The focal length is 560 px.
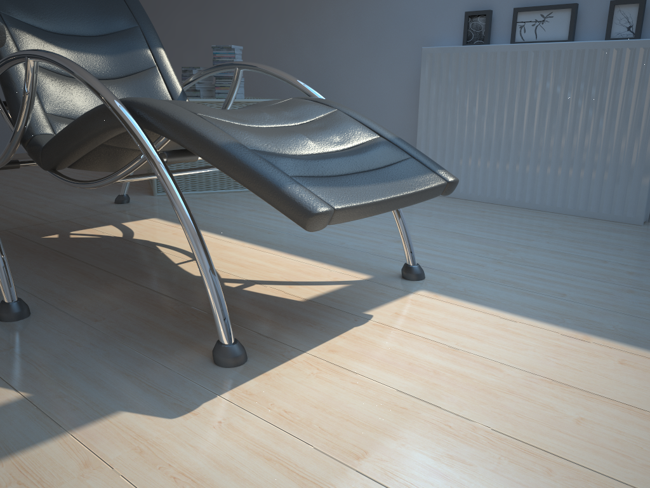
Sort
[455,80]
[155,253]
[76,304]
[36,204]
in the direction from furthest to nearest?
1. [455,80]
2. [36,204]
3. [155,253]
4. [76,304]

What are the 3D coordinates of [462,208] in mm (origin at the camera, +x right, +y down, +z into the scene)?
(699, -182, 2861)

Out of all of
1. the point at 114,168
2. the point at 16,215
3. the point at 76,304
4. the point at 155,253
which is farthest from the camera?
the point at 16,215

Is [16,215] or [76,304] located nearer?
[76,304]

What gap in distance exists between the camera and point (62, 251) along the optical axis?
2015mm

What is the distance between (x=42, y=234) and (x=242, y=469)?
173cm

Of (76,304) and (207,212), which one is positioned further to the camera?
(207,212)

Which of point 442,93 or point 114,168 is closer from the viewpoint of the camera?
point 114,168

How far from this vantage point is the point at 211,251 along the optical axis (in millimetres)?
2042

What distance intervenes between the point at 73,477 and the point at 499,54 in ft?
8.69

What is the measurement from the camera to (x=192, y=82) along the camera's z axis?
2305 mm

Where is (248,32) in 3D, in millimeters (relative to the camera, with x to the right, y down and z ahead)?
(-551, -1525, 4055)

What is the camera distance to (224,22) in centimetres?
420

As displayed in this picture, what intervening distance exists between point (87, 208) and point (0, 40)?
1.83m

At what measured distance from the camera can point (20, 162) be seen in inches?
80.0

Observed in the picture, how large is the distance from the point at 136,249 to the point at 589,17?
227 cm

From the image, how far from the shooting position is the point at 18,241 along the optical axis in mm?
2143

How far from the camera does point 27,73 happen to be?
61.8 inches

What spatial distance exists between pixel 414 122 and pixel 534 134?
77 centimetres

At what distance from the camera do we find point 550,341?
136 centimetres

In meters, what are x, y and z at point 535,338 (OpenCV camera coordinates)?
(0.51, 0.23, 1.37)

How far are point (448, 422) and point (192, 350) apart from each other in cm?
59

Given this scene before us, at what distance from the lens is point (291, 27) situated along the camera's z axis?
149 inches
